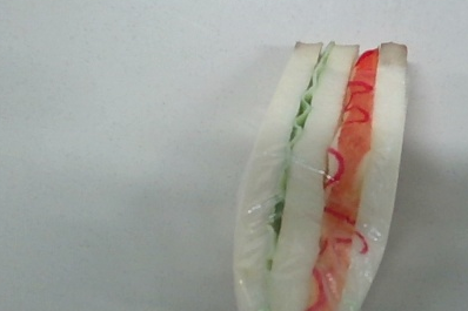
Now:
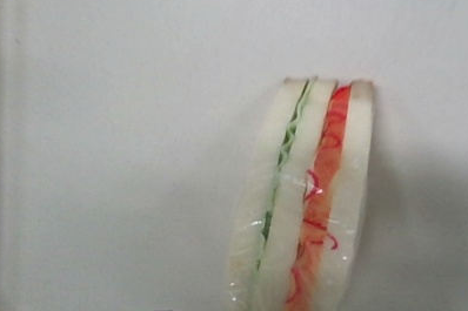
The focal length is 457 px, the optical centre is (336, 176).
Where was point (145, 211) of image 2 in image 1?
[83, 207]
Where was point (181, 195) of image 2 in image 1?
[123, 188]
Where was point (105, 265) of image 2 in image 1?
[40, 268]
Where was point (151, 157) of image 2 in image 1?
[87, 147]
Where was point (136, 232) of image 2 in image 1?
[74, 231]
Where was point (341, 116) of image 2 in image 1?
moved
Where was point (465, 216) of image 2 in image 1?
[434, 205]
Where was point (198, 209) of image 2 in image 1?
[142, 203]
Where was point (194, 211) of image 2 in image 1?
[138, 206]
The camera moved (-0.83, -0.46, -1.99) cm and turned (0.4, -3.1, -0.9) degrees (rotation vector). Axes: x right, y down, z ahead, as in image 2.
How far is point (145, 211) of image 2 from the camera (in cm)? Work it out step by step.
Match in image 1: (83, 207)
Lens distortion: small
Corrected for the turn = (83, 207) rotated by (-0.4, 3.1, 0.9) degrees = (114, 206)
Parallax in x = 114 - 145 = -31 px
Pixels from centre = 114 - 336 = -222 px
Depth = (focal length * move right - pixels from centre * move ahead) / parallax = (457 * (-0.83) - (-222) * (-1.99)) / (-31) = (-379.31 - 441.78) / (-31) = -821.09 / (-31) = 26.5 cm
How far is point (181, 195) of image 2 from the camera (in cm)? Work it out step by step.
Match in image 1: (123, 188)
Lens distortion: small
Corrected for the turn = (123, 188) rotated by (-0.4, 3.1, 0.9) degrees = (152, 188)
Parallax in x = 152 - 181 = -29 px
Pixels from centre = 152 - 336 = -184 px
Depth = (focal length * move right - pixels from centre * move ahead) / parallax = (457 * (-0.83) - (-184) * (-1.99)) / (-29) = (-379.31 - 366.16) / (-29) = -745.47 / (-29) = 25.7 cm
